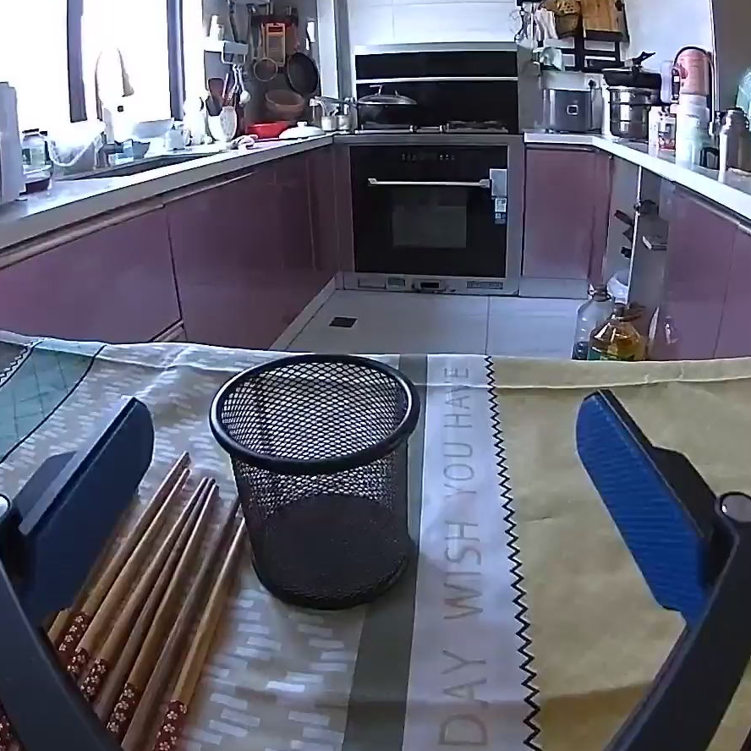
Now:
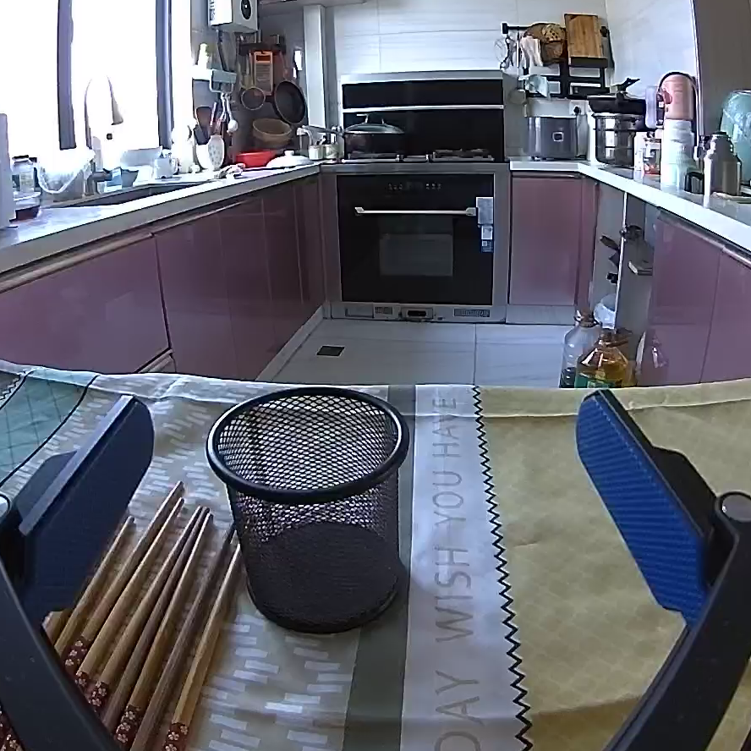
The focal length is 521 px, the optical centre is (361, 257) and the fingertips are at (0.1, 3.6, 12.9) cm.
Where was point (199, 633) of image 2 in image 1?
[201, 609]
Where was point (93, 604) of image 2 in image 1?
[94, 579]
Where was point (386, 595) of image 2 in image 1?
[393, 570]
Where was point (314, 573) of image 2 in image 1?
[319, 547]
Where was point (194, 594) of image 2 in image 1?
[198, 568]
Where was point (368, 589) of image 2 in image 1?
[375, 563]
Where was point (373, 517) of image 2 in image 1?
[381, 488]
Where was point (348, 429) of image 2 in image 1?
[357, 397]
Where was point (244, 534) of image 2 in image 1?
[249, 507]
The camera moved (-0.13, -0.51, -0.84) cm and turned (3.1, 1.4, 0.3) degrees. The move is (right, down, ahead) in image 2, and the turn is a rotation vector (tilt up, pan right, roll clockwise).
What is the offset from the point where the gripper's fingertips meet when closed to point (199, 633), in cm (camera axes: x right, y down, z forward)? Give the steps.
Same point in image 1: (201, 609)
Lens distortion: too large to triangulate
Depth ≈ 19.8 cm
Right of the camera ≈ -8.0 cm
Down from the camera ≈ 18.6 cm
From the fingertips = (right, down, depth) − fingertips = (-8.0, 18.6, 19.8) − (0.1, 3.6, 12.9) = (-8.1, 15.0, 6.9) cm
Between the fingers? no
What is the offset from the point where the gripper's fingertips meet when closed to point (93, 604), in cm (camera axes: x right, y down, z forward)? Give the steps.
Same point in image 1: (94, 579)
Lens distortion: too large to triangulate
Depth ≈ 20.4 cm
Right of the camera ≈ -14.3 cm
Down from the camera ≈ 18.5 cm
From the fingertips = (right, down, depth) − fingertips = (-14.3, 18.5, 20.4) − (0.1, 3.6, 12.9) = (-14.4, 14.9, 7.5) cm
Between the fingers? no
